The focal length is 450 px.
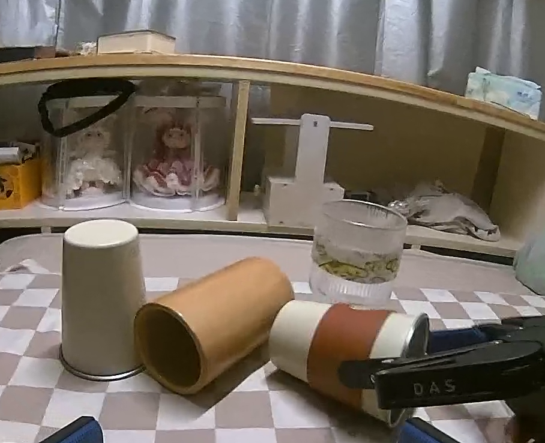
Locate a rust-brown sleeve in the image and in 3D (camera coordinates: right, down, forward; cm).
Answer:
[336,353], at (4.4, 8.9, 29.5)

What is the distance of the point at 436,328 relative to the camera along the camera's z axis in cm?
44.0

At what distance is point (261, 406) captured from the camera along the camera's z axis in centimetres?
30.5

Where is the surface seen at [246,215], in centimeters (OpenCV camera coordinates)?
(-4.8, -1.2, 83.0)

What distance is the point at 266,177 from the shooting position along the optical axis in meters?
0.839

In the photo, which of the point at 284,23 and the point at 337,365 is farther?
the point at 284,23

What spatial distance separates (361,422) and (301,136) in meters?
0.547

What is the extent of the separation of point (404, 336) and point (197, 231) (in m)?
0.579

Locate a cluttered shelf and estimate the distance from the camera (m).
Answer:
[252, 77], 0.733 m

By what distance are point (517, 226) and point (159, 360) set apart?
3.198ft

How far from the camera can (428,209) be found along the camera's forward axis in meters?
0.930

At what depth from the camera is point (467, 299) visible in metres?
0.515

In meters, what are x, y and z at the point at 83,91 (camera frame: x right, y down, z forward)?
(-0.348, -0.260, 0.774)

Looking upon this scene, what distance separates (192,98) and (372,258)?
0.566m

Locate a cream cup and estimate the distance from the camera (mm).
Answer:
[102, 299], 303 mm

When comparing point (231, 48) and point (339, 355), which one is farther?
point (231, 48)

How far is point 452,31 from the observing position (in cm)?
106.2

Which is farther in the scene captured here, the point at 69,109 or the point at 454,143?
the point at 454,143

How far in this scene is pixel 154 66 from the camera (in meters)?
0.708

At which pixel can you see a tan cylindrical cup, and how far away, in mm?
(210, 329), 295 mm

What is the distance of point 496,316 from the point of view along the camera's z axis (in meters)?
0.479
